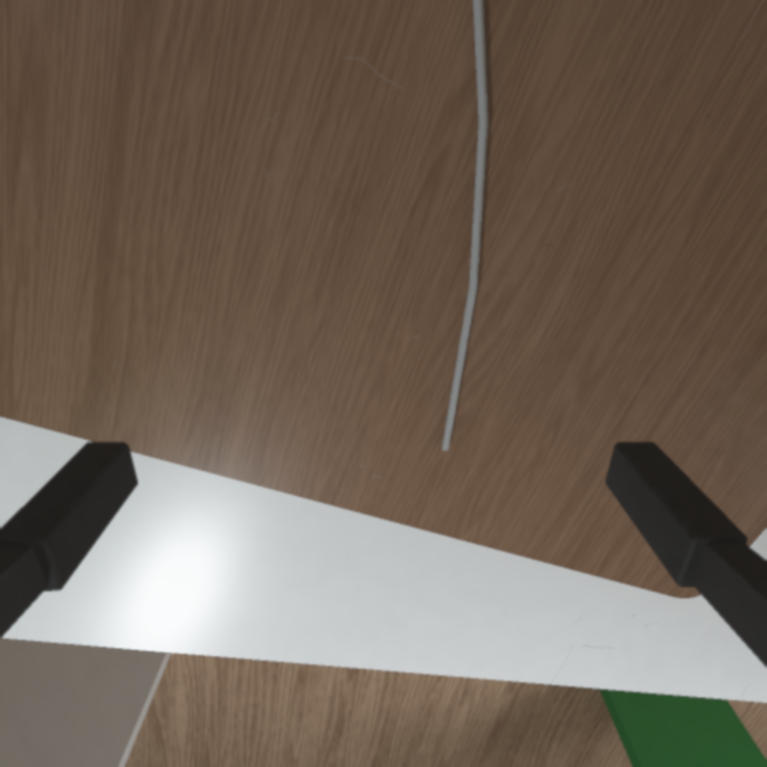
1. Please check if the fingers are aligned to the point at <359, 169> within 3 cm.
Nope.
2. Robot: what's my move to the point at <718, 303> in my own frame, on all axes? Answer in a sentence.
Shift 14.9 cm right, 0.7 cm up and 10.8 cm forward.
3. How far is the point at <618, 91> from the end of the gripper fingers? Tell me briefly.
About 16.5 cm from the point at <618, 91>.
